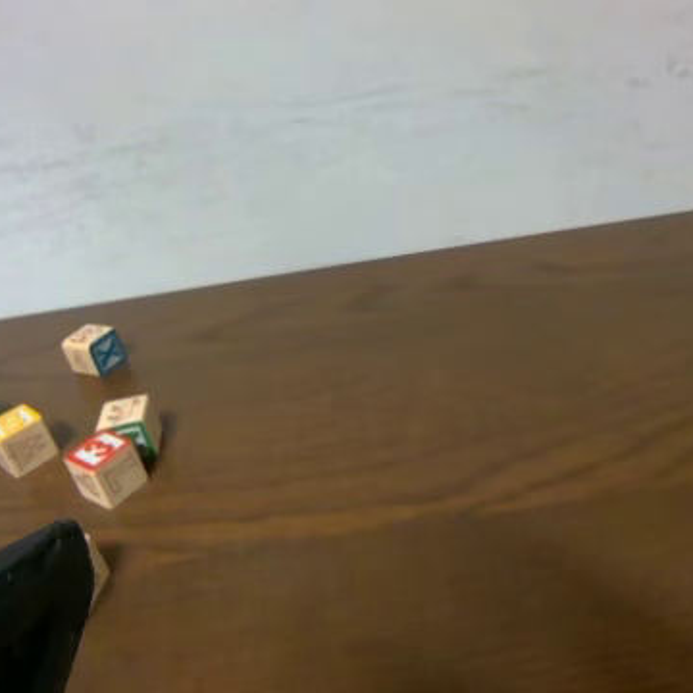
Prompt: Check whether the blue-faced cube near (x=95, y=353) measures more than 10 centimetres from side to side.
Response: nope

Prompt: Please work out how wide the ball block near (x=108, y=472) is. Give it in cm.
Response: about 3.6 centimetres

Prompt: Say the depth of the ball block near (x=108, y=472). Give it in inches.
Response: about 13.9 inches

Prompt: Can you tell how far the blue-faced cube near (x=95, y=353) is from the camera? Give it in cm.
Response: about 47.9 centimetres

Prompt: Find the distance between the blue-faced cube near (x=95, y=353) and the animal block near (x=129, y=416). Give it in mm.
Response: about 123 millimetres

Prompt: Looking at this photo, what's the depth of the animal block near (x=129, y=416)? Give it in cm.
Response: about 38.2 centimetres

